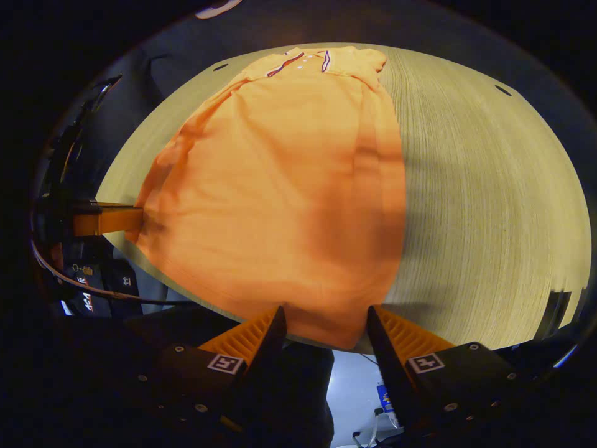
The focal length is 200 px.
(1) Need to know if the point at column 429, row 135 is further from the camera than the table at column 483, row 199.
Options: No | Yes
Solution: Yes
(2) the point at column 270, row 93 further from lens than the shirt at column 284, row 186
Options: Yes | No
Solution: Yes
(3) Taking 0.07 m as the threshold, is the point at column 428, row 240 beyond it from the camera?
Options: No | Yes
Solution: Yes
